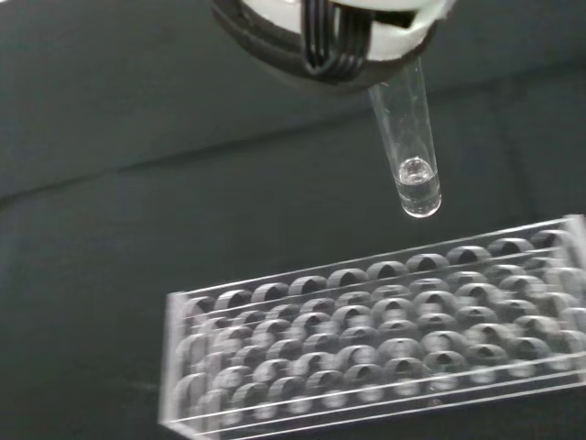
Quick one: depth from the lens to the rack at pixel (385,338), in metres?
0.386 metres
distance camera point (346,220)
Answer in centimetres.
44.7 centimetres
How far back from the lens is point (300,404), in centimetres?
37.7 centimetres
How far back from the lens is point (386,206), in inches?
17.5 inches
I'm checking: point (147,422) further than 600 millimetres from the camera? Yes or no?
no
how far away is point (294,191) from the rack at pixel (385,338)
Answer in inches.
6.0 inches
